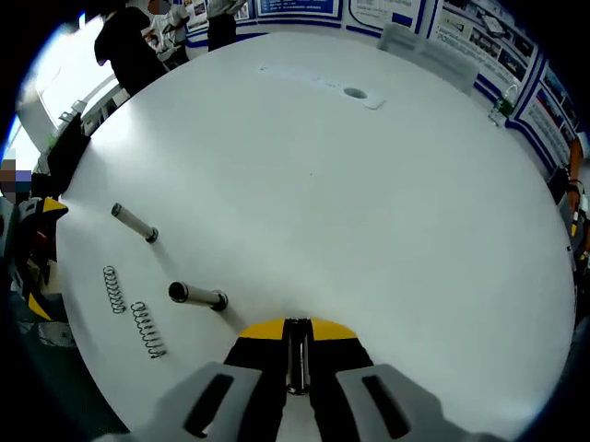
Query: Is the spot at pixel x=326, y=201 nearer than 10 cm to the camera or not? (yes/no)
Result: No
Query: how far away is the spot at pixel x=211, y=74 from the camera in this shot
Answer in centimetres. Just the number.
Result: 32.3
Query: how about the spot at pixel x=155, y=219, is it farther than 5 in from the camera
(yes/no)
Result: Yes
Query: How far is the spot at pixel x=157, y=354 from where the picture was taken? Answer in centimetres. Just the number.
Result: 11.0
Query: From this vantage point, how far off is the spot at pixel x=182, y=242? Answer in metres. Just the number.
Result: 0.154
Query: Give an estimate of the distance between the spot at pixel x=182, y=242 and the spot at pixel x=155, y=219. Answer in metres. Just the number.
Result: 0.050
